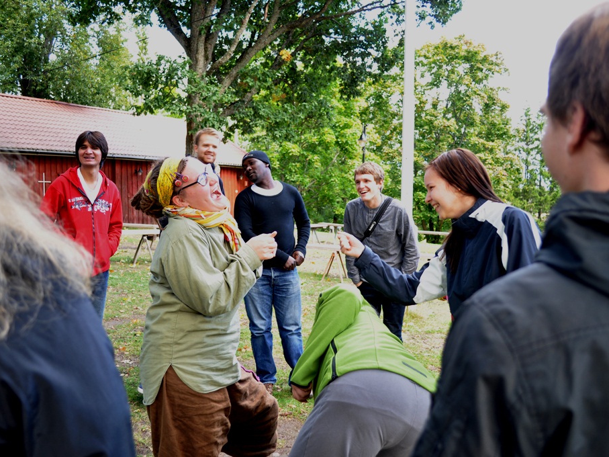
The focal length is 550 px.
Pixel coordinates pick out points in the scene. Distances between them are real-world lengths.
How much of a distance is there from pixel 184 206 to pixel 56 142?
74.4 ft

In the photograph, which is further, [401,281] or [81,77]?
[81,77]

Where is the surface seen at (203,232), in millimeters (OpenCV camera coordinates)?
(-541, 20, 2956)

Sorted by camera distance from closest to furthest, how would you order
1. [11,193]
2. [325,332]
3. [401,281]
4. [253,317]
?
[11,193]
[325,332]
[401,281]
[253,317]

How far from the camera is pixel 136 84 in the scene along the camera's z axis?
11732mm

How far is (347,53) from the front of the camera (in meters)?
15.1

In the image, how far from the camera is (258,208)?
521 centimetres

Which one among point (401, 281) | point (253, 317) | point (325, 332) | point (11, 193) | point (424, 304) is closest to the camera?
point (11, 193)

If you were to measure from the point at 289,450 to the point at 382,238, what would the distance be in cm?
225

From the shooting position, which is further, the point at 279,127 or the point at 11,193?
the point at 279,127

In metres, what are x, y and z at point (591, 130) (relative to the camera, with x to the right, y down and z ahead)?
(0.47, -0.16, 0.90)

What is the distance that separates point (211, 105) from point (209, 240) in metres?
9.45

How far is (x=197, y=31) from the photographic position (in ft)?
41.3

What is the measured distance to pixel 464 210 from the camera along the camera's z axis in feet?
9.69

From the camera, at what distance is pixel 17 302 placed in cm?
96

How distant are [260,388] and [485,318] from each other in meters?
2.68

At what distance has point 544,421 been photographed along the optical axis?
834mm

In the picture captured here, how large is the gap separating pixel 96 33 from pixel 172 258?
123 feet

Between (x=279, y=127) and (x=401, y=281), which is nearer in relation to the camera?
(x=401, y=281)

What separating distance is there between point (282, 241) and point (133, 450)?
414 centimetres

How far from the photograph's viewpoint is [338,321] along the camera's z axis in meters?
2.48

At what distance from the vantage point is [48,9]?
1166 inches

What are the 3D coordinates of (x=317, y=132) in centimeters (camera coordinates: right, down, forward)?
(70, -532, 3043)
